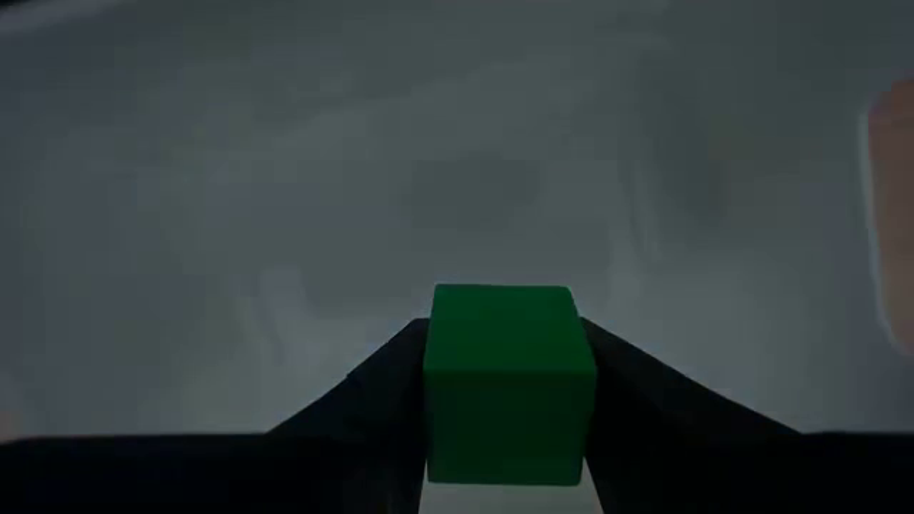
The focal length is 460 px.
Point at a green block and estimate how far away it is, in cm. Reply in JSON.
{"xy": [509, 369], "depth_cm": 7.8}
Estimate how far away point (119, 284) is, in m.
0.142
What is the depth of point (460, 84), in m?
0.132
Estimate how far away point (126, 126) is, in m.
0.132
